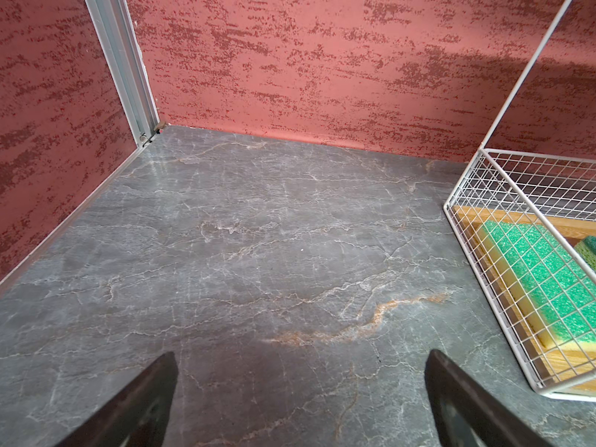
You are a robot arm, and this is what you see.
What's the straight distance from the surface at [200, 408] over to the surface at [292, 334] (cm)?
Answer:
7.5
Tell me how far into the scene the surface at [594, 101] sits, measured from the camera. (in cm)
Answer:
36.6
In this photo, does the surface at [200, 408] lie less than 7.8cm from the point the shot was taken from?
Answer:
no
